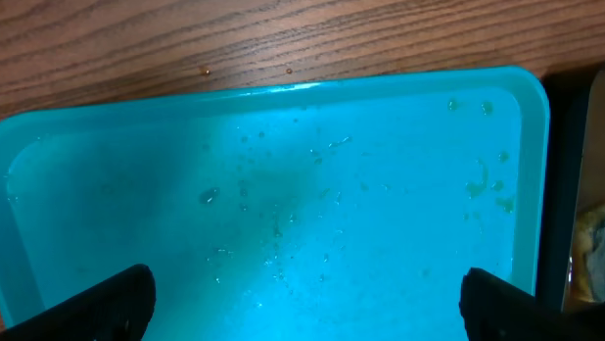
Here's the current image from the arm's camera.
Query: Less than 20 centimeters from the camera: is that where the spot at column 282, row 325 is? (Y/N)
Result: N.
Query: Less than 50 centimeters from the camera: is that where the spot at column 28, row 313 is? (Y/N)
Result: Y.
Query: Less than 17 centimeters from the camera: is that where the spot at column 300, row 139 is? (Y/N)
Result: N.
